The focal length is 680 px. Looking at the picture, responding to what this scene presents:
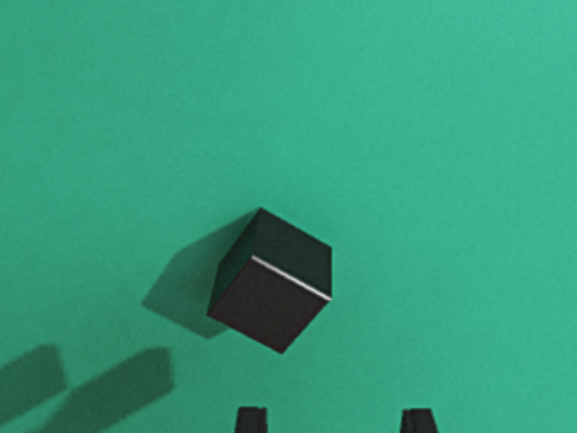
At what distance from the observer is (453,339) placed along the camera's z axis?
210mm

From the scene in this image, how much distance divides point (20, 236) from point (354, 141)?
10.2 centimetres

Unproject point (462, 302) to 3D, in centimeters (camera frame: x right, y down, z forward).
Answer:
(5.1, 2.5, 20.2)

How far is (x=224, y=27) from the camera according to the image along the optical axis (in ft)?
0.531

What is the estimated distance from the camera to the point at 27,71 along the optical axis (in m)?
0.171

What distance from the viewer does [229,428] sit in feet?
0.779

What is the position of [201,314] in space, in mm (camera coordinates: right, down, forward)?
(-27, 30, 211)

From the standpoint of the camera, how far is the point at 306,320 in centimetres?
17.8

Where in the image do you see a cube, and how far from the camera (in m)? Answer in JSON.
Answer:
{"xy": [272, 283], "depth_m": 0.172}

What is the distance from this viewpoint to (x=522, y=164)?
0.176m

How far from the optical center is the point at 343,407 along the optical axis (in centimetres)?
22.8

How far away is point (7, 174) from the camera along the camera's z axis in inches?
7.38
